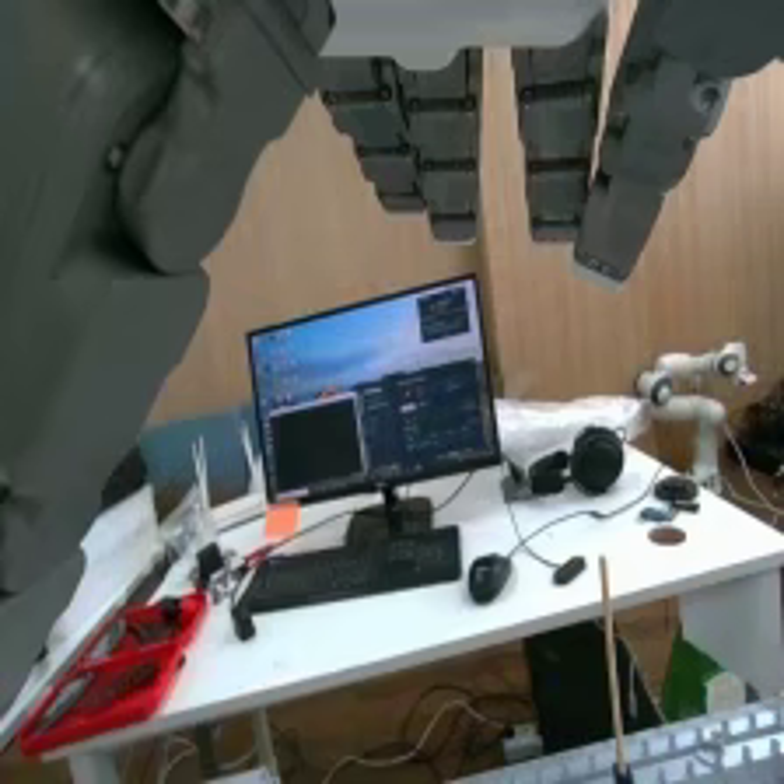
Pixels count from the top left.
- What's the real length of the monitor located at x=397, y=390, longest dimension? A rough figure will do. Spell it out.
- Twenty-one inches
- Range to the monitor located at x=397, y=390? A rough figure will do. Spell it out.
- Forty-two inches
